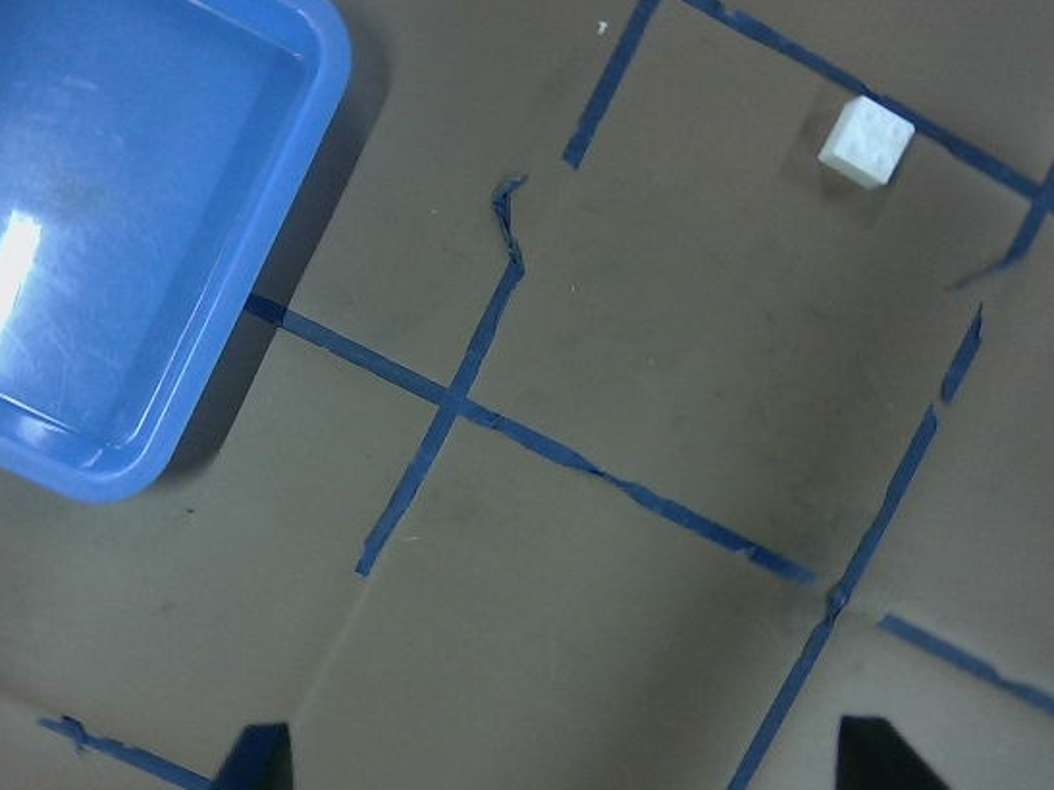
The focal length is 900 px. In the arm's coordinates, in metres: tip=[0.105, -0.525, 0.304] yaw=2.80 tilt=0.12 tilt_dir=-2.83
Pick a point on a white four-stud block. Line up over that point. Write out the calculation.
White four-stud block: at (868, 139)
Going straight down, the gripper lands at: (464, 516)
Error right in the image ≈ 0.202 m
Error up in the image ≈ 0.187 m
Image right, in the arm's axes = (cos(yaw), sin(yaw)) = (cos(2.80), sin(2.80)) = (-0.942, 0.335)
Image up, in the arm's axes = (-sin(yaw), cos(yaw)) = (-0.335, -0.942)
Move = error right × image right + error up × image up = 0.202 × (-0.942, 0.335) + 0.187 × (-0.335, -0.942) = (-0.253, -0.108) m
New position = tip + move = (0.105, -0.525) + (-0.253, -0.108) = (-0.148, -0.633) m
Length of the move = √((-0.253)² + (-0.108)²) = 0.275 m
Lined up already (within 0.02 m)? 0.275 ≥ 0.02, so no
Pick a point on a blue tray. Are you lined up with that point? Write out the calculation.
Blue tray: at (101, 124)
Going straight down, the gripper lands at: (464, 516)
Error right in the image ≈ -0.173 m
Error up in the image ≈ 0.196 m
Image right, in the arm's axes = (cos(yaw), sin(yaw)) = (cos(2.80), sin(2.80)) = (-0.942, 0.335)
Image up, in the arm's axes = (-sin(yaw), cos(yaw)) = (-0.335, -0.942)
Move = error right × image right + error up × image up = -0.173 × (-0.942, 0.335) + 0.196 × (-0.335, -0.942) = (0.097, -0.243) m
New position = tip + move = (0.105, -0.525) + (0.097, -0.243) = (0.202, -0.768) m
Length of the move = √(0.097² + (-0.243)²) = 0.262 m
Lined up (within 0.02 m)? 0.262 ≥ 0.02, so no
